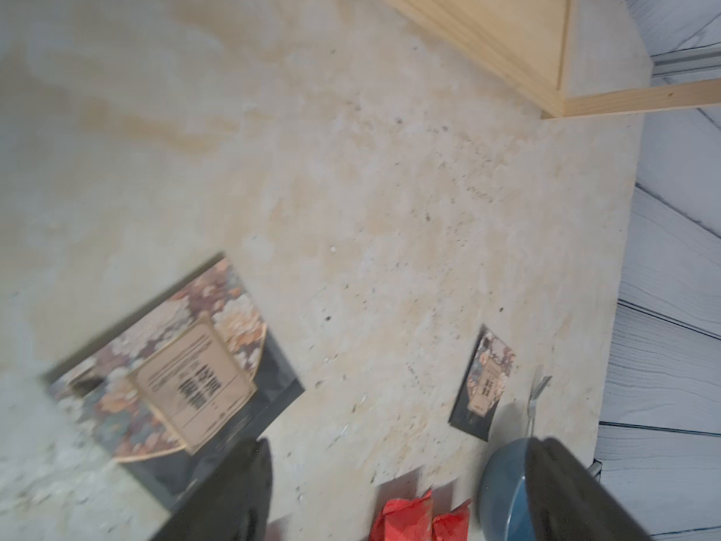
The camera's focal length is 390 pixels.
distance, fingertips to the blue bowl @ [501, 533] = 36.4 centimeters
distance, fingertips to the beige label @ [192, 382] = 13.0 centimeters
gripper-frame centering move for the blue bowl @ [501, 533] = right: 10.5 centimeters and down: 31.7 centimeters
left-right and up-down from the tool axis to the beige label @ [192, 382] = left: 9.2 centimeters and down: 5.7 centimeters
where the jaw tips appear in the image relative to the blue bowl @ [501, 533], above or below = above
